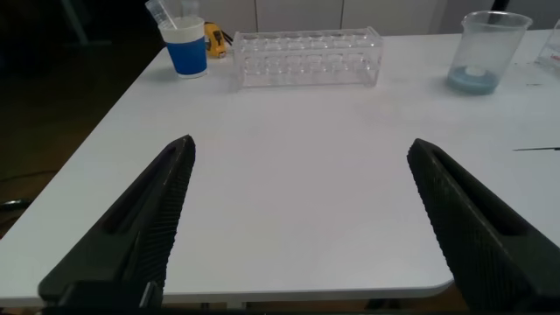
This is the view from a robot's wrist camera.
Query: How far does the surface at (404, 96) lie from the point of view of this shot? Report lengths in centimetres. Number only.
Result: 44.4
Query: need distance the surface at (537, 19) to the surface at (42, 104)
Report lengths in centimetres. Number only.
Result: 311.6
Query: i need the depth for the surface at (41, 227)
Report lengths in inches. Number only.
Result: 11.0
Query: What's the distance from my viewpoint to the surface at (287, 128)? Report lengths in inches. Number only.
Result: 15.4
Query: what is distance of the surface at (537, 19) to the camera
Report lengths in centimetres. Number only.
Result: 143.0
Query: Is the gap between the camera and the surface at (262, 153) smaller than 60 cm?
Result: Yes
